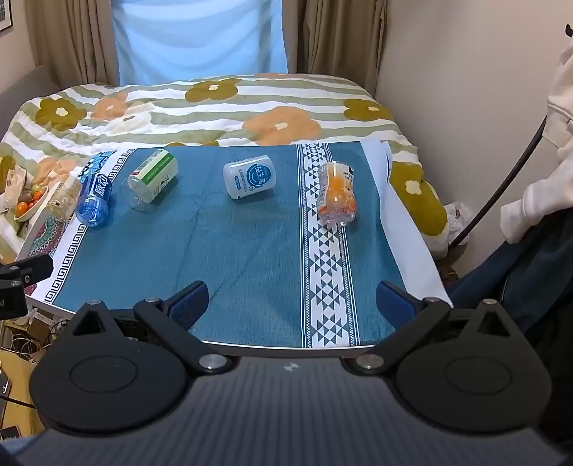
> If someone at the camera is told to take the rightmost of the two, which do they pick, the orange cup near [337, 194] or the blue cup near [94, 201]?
the orange cup
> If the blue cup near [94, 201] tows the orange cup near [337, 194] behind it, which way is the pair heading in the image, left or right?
left
